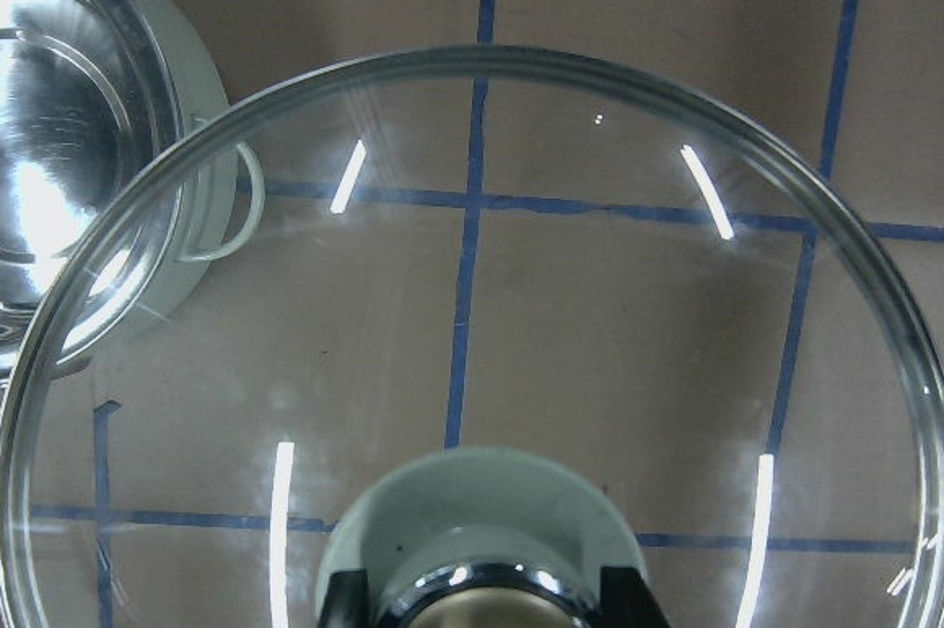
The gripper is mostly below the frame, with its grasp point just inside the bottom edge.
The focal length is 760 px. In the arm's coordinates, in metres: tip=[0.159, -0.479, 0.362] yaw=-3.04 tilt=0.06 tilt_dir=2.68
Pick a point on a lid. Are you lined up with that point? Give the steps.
Lid: at (529, 249)
Going straight down, the gripper lands at: (482, 610)
Error right in the image ≈ 0.078 m
Error up in the image ≈ 0.065 m
Image right, in the arm's axes = (cos(yaw), sin(yaw)) = (cos(-3.04), sin(-3.04)) = (-0.995, -0.101)
Image up, in the arm's axes = (-sin(yaw), cos(yaw)) = (0.101, -0.995)
Move = error right × image right + error up × image up = 0.078 × (-0.995, -0.101) + 0.065 × (0.101, -0.995) = (-0.071, -0.073) m
Goal = tip + move = (0.159, -0.479) + (-0.071, -0.073) = (0.088, -0.552) m
Length of the move = √((-0.071)² + (-0.073)²) = 0.102 m
Lined up (within 0.02 m)? 0.102 ≥ 0.02, so no
